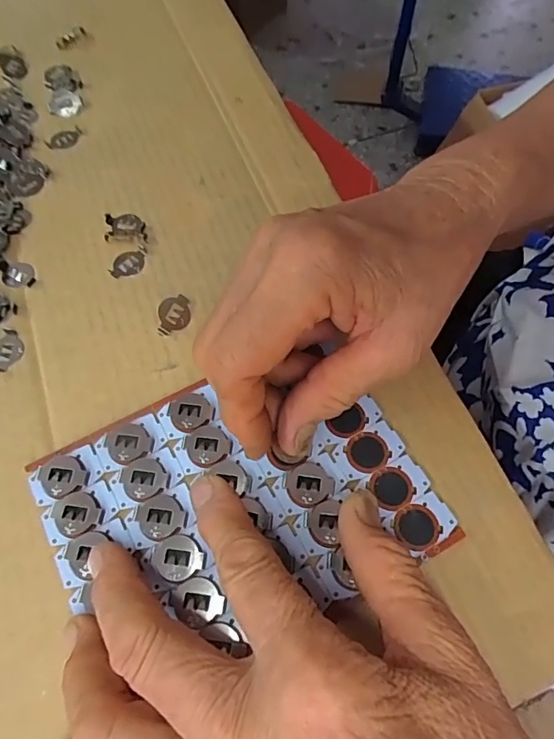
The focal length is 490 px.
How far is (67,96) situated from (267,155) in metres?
0.14

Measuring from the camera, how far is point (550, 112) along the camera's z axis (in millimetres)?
243

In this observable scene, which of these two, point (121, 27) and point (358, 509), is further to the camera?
point (121, 27)

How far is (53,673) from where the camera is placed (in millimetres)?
177

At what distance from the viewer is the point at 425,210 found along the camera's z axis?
7.02 inches

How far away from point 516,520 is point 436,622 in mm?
72

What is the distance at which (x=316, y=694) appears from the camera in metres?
0.12

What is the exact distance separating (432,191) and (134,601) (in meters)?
0.18

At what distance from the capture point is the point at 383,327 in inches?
7.00

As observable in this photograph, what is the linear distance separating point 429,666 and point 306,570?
61mm

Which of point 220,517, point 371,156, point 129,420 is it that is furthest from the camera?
point 371,156

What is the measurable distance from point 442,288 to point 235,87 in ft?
0.75

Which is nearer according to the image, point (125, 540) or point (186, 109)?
point (125, 540)

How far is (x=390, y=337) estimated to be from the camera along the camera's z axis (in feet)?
0.59

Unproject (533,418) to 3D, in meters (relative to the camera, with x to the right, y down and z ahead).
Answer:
(0.132, 0.025, 0.250)

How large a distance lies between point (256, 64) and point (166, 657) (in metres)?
0.35

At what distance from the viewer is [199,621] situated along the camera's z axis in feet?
0.60

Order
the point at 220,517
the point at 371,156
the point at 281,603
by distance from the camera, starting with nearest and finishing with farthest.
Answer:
the point at 281,603, the point at 220,517, the point at 371,156

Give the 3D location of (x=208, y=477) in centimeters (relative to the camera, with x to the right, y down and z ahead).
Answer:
(-2.8, 4.4, 19.8)

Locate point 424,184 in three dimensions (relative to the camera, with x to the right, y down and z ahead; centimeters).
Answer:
(5.8, -7.2, 19.0)

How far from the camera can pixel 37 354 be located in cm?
23.9

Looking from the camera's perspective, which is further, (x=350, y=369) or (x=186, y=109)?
(x=186, y=109)

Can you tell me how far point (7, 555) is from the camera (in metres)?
0.20
